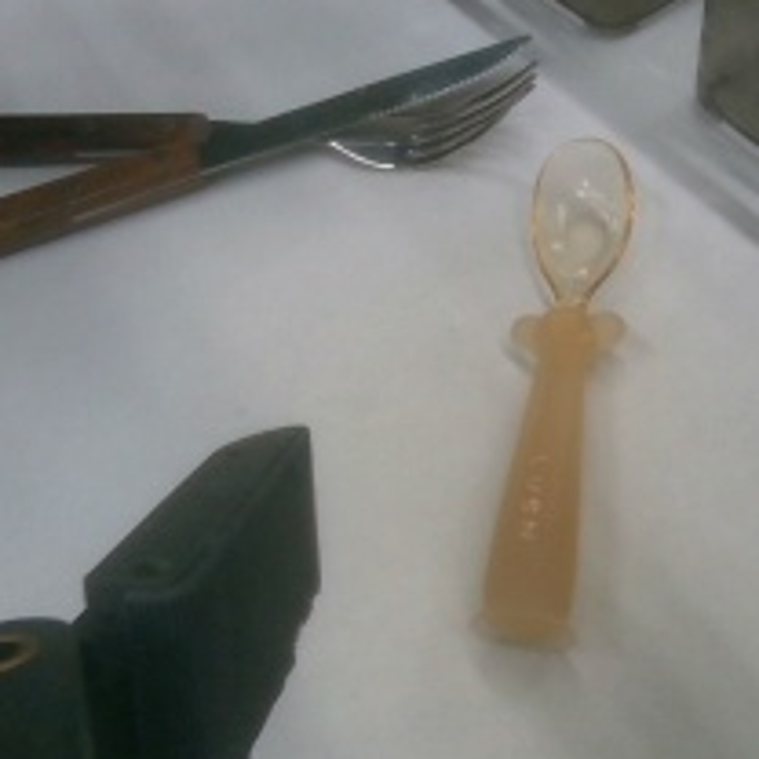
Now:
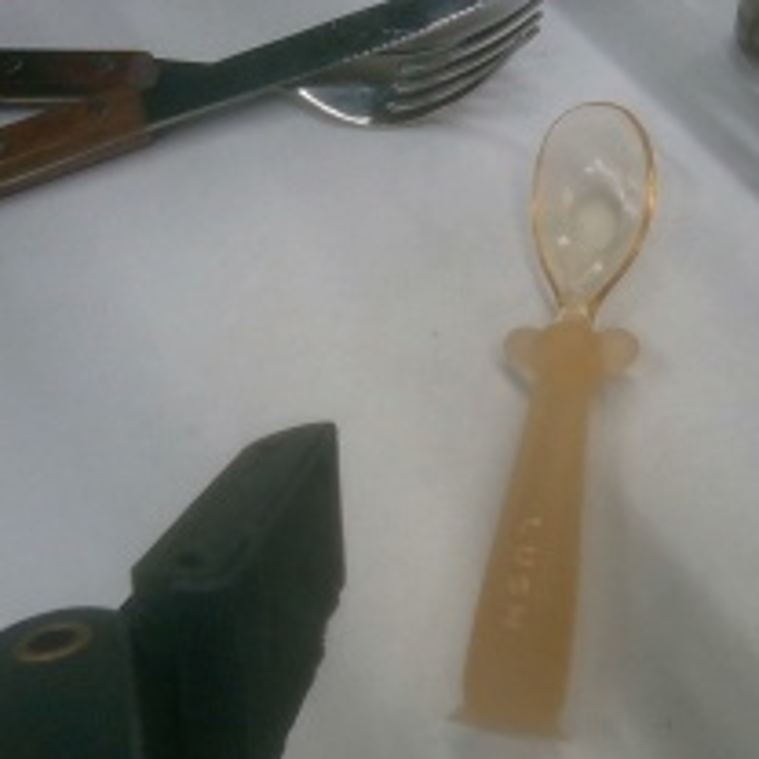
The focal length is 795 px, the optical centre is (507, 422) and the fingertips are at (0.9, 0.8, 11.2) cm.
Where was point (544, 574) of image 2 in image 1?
[552, 501]
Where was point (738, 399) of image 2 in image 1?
[712, 371]
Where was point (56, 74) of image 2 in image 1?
[125, 133]
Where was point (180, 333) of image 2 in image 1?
[230, 335]
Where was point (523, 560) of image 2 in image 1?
[534, 487]
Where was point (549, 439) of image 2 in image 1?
[551, 399]
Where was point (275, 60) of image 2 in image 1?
[310, 119]
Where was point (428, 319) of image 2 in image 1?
[444, 318]
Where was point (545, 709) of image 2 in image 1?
[556, 613]
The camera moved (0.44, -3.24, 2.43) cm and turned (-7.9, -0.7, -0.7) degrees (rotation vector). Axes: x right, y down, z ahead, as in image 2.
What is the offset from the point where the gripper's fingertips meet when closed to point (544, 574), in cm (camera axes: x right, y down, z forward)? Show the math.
In image 1: (552, 501)
Lens distortion: small
Corrected for the turn = (552, 501) rotated by (7.9, 0.7, 0.7) degrees = (561, 392)
Shift in y = 392 - 574 = -182 px
Pixels from centre = 392 - 422 = -30 px
Depth = (focal length * move down - pixels from centre * move ahead) / shift = (795 * (-3.24) - (-30) * 2.43) / (-182) = (-2575.8 - (-72.9)) / (-182) = -2502.9 / (-182) = 13.8 cm
Right of the camera = (x - centre x) * depth / focal length = (544 - 507) * 13.8 / 795 = 0.6 cm
Down from the camera = (y - centre y) * depth / focal length = (574 - 422) * 13.8 / 795 = 2.6 cm
From the fingertips = (right, down, depth) - fingertips = (0.6, 2.6, 13.8) - (0.9, 0.8, 11.2) = (-0.3, 1.8, 2.6) cm
Between the fingers? no
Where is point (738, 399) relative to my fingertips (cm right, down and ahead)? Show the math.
In image 1: (712, 371)
Lens distortion: small
Corrected for the turn = (712, 371) rotated by (7.9, 0.7, 0.7) degrees = (728, 262)
Shift in y = 262 - 399 = -137 px
Pixels from centre = 262 - 422 = -160 px
Depth = (focal length * move down - pixels from centre * move ahead) / shift = (795 * (-3.24) - (-160) * 2.43) / (-137) = (-2575.8 - (-388.8)) / (-137) = -2187 / (-137) = 16.0 cm
Right of the camera = (x - centre x) * depth / focal length = (738 - 507) * 16.0 / 795 = 4.6 cm
Down from the camera = (y - centre y) * depth / focal length = (399 - 422) * 16.0 / 795 = -0.5 cm
From the fingertips = (right, down, depth) - fingertips = (4.6, -0.5, 16.0) - (0.9, 0.8, 11.2) = (3.7, -1.3, 4.8) cm
Between the fingers? no
